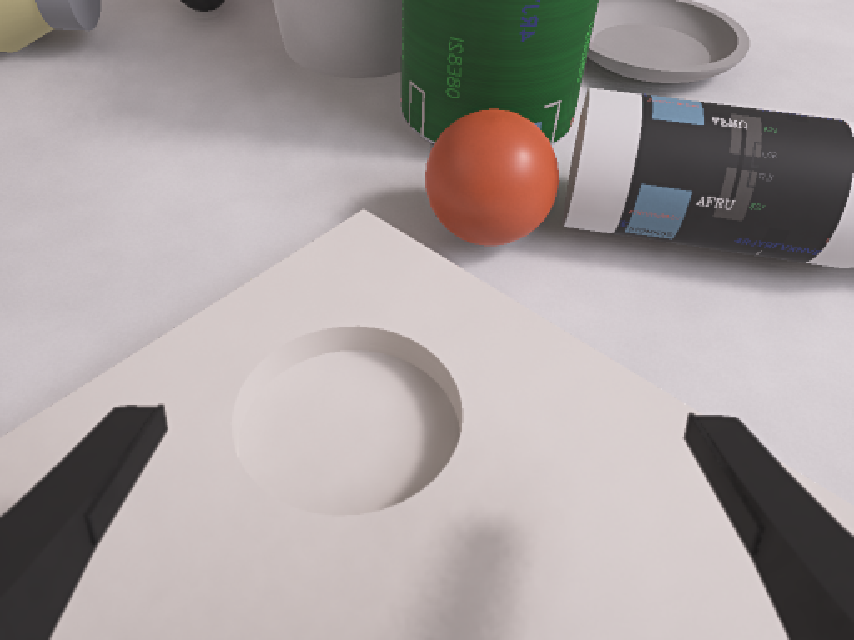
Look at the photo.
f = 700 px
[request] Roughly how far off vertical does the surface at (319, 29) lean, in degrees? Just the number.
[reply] 7
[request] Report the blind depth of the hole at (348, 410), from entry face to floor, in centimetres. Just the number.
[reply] 0.9
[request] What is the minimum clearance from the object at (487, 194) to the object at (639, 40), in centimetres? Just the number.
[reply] 9.0
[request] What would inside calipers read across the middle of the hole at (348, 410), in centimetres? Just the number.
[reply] 5.2
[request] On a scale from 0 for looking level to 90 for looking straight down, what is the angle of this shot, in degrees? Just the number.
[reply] 47
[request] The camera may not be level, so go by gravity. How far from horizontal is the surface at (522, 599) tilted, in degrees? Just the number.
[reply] 0
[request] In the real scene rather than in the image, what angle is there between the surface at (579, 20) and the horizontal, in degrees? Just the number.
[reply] 89
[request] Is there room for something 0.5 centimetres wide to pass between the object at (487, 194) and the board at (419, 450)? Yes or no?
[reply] Yes
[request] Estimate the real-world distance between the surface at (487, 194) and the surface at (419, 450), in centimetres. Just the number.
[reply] 7.3
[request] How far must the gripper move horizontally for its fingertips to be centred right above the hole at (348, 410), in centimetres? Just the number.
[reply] 3.1
